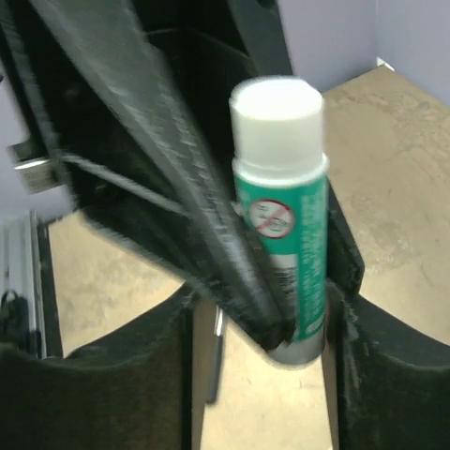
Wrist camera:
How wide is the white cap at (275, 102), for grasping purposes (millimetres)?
18

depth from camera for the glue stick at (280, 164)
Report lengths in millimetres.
81

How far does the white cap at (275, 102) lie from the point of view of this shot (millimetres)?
78

